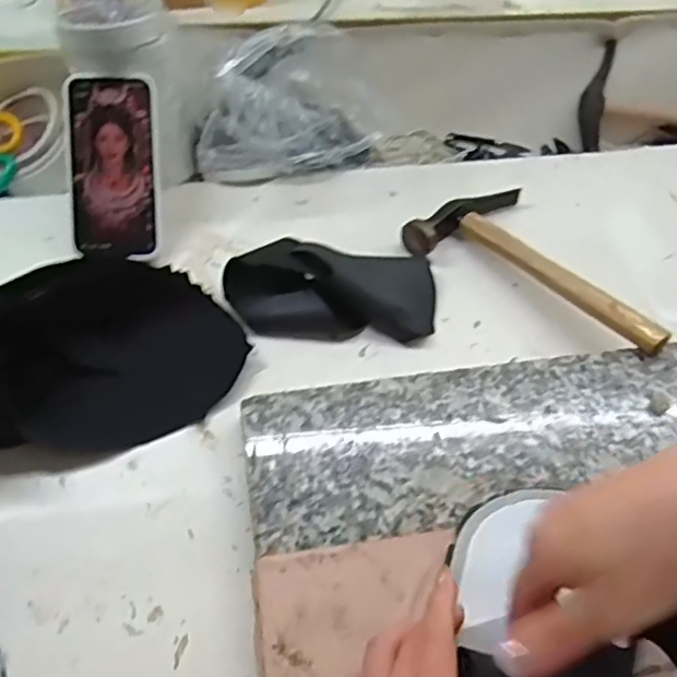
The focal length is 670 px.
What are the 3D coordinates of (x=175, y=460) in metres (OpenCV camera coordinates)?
(-0.121, 0.090, 0.495)

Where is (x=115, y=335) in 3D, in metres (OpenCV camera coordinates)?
(-0.176, -0.002, 0.524)

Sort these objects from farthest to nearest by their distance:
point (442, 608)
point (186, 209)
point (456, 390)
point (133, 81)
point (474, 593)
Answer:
point (186, 209), point (133, 81), point (456, 390), point (474, 593), point (442, 608)

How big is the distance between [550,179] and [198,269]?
1.263 ft

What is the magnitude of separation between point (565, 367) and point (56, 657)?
410 mm

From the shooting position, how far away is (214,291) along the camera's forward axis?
0.594 meters

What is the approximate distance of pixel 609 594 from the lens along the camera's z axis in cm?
28.4

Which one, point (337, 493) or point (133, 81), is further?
point (133, 81)

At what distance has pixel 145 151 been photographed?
608 millimetres

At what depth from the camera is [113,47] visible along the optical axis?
23.32 inches

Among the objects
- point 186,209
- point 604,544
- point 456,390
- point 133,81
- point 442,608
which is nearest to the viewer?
point 604,544

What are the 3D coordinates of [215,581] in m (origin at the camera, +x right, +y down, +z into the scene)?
(-0.081, 0.160, 0.439)

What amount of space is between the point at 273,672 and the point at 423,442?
0.594 ft

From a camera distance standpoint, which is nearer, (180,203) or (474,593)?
(474,593)

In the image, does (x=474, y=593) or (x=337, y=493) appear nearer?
(x=474, y=593)

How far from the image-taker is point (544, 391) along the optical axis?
0.512m

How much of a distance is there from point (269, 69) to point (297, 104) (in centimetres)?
4.4

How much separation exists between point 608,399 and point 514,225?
23.1cm

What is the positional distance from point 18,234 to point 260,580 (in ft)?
1.335

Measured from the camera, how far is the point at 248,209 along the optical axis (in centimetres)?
66.3

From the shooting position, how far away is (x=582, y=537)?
29.3cm

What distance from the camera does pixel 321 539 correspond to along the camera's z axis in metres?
0.433

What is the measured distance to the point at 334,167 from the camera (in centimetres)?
70.6
